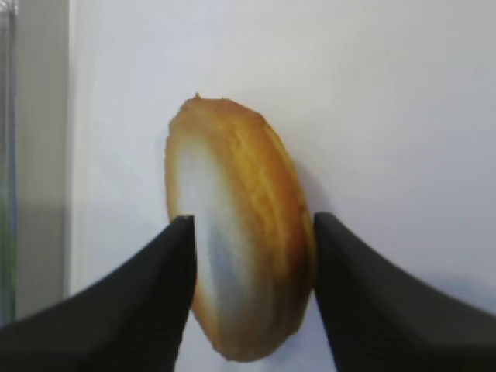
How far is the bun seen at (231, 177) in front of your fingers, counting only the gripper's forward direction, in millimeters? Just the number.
15
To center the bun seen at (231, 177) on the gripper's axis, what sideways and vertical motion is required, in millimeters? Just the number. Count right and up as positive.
[-7, 21]
